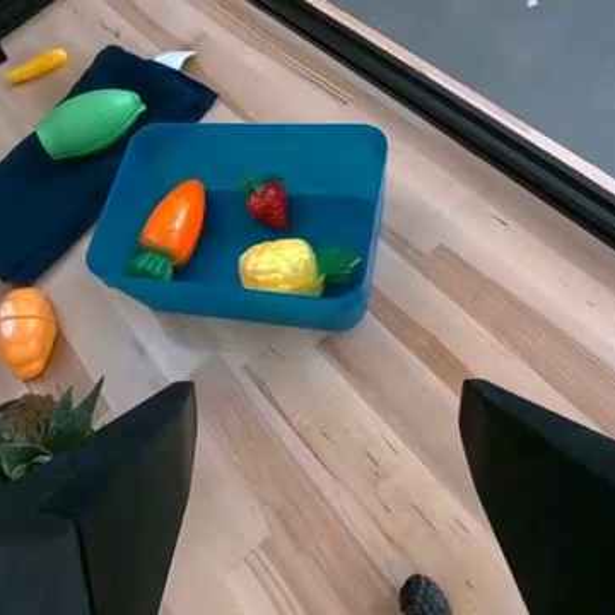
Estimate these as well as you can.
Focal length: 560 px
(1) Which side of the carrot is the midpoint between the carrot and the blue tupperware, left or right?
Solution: right
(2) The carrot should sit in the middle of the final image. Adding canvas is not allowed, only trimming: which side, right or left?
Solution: right
